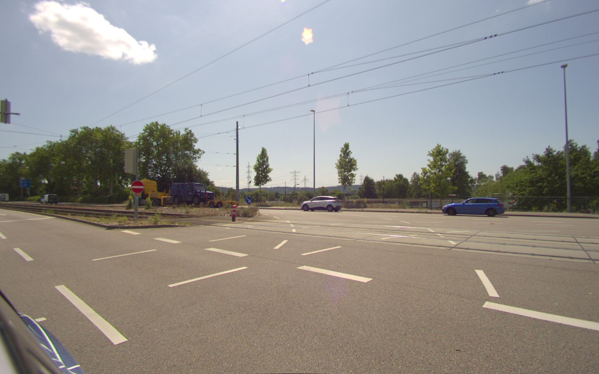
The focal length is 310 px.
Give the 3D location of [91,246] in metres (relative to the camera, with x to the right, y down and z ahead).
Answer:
(-5.88, 1.72, 9.00)

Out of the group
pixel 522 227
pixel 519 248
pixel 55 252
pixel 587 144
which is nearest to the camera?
pixel 519 248

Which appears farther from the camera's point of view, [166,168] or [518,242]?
[166,168]

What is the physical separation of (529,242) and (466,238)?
1555mm

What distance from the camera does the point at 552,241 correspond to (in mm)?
8660

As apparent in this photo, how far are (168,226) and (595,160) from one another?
62896mm

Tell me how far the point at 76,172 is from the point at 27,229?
224 ft

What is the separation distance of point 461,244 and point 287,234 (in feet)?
17.5

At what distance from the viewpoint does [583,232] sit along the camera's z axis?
1139 cm

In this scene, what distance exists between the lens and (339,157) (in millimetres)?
39531

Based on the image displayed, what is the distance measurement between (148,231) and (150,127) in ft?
163

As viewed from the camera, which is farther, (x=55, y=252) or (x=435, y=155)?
(x=435, y=155)

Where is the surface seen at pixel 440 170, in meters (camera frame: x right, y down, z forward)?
(15.31, -1.64, 32.83)

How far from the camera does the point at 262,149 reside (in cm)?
4512

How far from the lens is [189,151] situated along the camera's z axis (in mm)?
57703

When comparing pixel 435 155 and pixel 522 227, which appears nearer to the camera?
pixel 522 227

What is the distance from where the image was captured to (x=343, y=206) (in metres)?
30.0

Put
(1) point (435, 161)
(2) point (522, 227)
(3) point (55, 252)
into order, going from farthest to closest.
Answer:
(1) point (435, 161), (2) point (522, 227), (3) point (55, 252)

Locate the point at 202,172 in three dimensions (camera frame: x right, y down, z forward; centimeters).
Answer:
(-1731, -241, 5805)

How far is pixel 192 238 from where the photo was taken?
10.3 metres

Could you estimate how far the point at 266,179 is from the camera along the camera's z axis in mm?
43869

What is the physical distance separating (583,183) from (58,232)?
5780cm

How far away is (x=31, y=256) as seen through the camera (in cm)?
779
